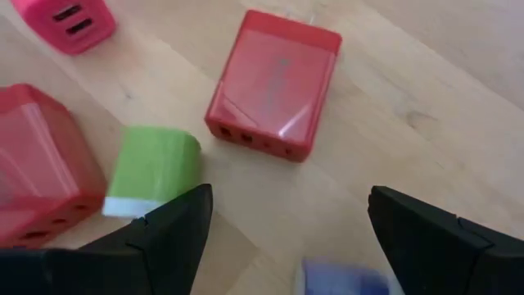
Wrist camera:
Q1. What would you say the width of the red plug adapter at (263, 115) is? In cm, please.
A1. 4.2 cm

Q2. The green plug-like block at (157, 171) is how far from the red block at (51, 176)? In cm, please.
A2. 3.8 cm

